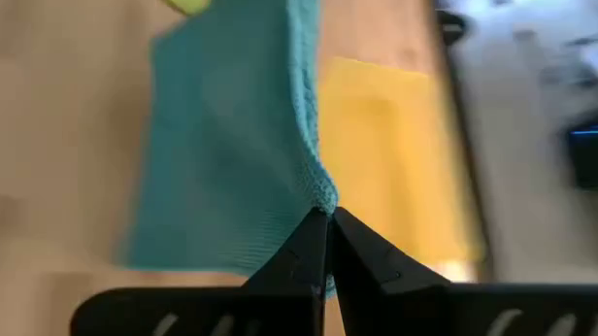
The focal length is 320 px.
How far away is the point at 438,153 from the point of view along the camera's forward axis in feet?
1.681

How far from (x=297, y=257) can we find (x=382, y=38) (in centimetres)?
54.6

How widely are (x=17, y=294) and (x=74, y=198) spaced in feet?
0.274

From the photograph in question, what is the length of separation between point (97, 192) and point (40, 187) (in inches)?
1.73

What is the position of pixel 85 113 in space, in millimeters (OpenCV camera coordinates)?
(-210, -54, 307)

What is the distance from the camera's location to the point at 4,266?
250mm

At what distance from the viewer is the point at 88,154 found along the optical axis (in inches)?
11.74

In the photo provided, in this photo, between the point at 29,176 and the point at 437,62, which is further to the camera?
the point at 437,62

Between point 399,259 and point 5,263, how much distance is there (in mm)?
321

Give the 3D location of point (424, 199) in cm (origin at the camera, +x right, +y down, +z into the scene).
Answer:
(18.8, 4.7, 46.8)

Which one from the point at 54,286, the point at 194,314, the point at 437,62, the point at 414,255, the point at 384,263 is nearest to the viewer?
the point at 194,314

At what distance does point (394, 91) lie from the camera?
0.509 meters

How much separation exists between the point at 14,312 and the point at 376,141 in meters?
0.428

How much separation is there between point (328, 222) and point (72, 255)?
0.918 feet

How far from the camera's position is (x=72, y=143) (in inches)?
11.62

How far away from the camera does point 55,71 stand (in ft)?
1.003

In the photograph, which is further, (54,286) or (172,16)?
(172,16)

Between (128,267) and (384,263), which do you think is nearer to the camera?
(384,263)

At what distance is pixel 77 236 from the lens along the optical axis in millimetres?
276

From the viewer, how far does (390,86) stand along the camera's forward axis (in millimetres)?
509

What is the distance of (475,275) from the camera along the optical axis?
469 mm

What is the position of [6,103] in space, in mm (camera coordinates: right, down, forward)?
(-265, -58, 281)

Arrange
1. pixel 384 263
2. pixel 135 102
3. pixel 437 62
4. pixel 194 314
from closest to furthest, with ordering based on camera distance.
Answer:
1. pixel 194 314
2. pixel 384 263
3. pixel 135 102
4. pixel 437 62
